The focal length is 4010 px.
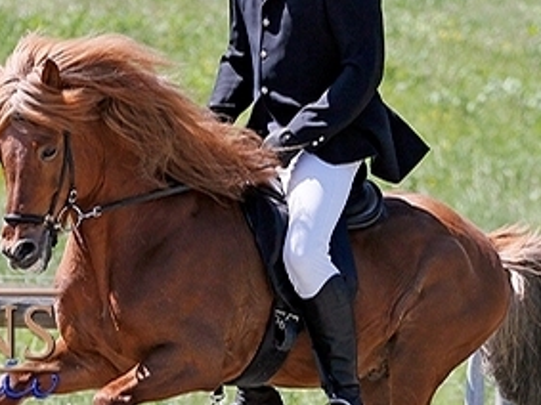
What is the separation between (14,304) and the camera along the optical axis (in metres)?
16.1

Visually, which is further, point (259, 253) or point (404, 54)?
point (404, 54)

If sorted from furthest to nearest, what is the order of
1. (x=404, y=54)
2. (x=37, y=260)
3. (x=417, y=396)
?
(x=404, y=54) > (x=417, y=396) > (x=37, y=260)

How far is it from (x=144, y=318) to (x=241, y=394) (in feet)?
6.13

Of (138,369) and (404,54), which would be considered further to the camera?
(404,54)

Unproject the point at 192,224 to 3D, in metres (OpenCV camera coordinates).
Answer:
(-0.27, 0.08, 13.71)

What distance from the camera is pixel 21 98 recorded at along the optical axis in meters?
13.0

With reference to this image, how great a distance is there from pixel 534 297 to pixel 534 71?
39600 mm

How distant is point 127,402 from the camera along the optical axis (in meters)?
13.0

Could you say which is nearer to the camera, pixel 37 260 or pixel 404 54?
pixel 37 260

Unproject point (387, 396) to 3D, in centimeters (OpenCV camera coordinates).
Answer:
(45, 74, 1539)

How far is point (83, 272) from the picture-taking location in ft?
44.3

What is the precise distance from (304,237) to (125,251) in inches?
26.4

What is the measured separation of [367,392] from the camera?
1544 cm

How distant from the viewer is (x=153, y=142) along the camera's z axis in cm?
1362

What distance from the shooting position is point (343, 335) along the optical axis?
46.2 feet

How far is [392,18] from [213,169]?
45.6 meters

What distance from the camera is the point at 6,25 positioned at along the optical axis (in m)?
52.9

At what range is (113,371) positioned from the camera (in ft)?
44.8

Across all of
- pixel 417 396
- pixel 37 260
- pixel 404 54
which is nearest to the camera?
pixel 37 260

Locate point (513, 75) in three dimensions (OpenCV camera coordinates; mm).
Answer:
(3348, -1753, 55377)

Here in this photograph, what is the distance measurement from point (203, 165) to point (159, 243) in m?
0.34

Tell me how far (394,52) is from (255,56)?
41168mm
